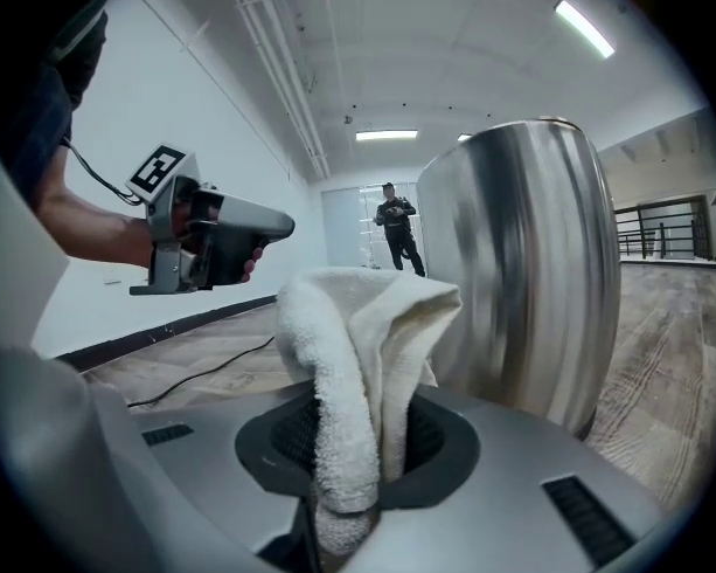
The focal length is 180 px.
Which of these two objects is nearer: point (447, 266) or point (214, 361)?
point (447, 266)

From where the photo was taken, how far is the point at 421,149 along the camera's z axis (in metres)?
3.71

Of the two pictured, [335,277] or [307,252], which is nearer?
[335,277]

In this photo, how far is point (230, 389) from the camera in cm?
27.2

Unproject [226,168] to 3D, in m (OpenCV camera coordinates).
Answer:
(-1.196, -1.078, 1.222)

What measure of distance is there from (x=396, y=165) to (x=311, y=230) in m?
2.63

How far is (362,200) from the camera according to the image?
156.08 inches

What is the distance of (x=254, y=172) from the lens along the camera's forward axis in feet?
5.53

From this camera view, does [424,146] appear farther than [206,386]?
Yes

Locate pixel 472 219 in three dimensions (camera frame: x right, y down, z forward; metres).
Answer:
(0.089, -0.053, 0.120)

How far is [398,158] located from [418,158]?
0.51 m

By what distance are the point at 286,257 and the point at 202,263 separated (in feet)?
8.22

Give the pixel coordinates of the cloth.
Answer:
[355,342]

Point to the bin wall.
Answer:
(525, 260)

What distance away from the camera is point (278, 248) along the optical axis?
7.408 feet

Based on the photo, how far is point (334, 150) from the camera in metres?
3.76

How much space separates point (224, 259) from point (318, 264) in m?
3.91

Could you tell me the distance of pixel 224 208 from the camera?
0.14 metres

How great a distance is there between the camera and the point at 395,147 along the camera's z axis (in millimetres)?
3727
